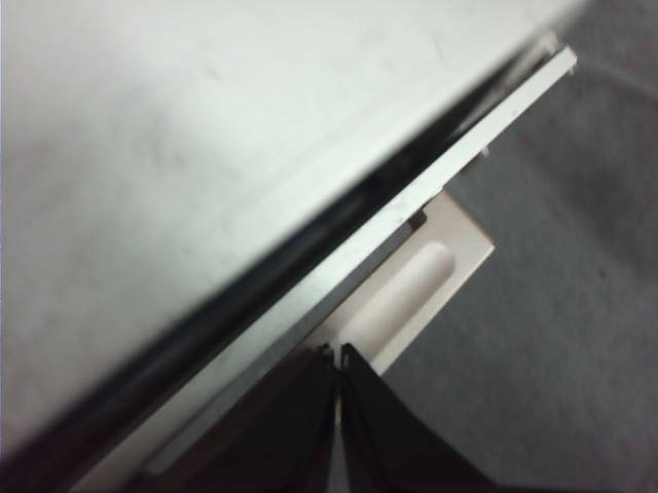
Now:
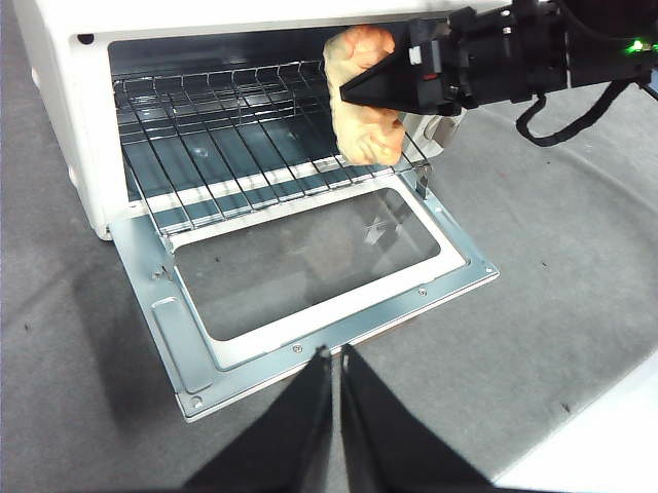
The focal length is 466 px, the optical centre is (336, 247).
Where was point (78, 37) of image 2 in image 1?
out of view
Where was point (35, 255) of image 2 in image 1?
out of view
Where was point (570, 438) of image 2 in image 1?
out of view
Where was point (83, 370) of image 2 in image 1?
out of view
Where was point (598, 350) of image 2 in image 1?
out of view
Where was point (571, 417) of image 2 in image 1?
out of view
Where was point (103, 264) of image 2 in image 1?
out of view
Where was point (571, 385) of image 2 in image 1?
out of view
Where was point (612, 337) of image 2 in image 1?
out of view
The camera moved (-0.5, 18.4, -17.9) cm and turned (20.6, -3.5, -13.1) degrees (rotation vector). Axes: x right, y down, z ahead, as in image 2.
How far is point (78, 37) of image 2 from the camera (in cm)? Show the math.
Match in image 1: out of view, so can't triangulate
Estimated depth ≈ 23.4 cm
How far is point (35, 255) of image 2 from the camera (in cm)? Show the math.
Match in image 1: out of view, so can't triangulate
Estimated depth ≈ 36.6 cm
